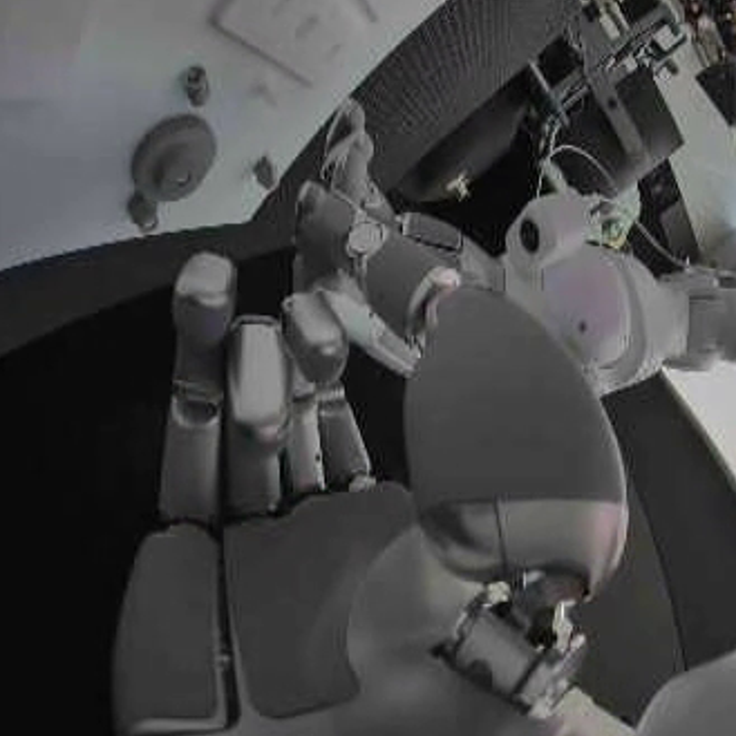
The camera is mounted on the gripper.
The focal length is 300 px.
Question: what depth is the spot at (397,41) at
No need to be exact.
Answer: about 205 millimetres

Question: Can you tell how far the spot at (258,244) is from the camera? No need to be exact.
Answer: about 428 millimetres

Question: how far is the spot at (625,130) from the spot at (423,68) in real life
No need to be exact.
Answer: about 1009 millimetres

